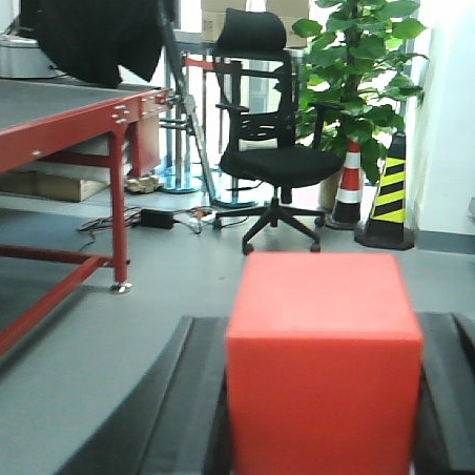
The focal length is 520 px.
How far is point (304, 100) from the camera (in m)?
3.182
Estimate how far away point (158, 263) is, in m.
2.486
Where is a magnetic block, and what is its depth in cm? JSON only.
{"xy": [326, 337], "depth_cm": 7.8}
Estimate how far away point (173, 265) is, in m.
2.470
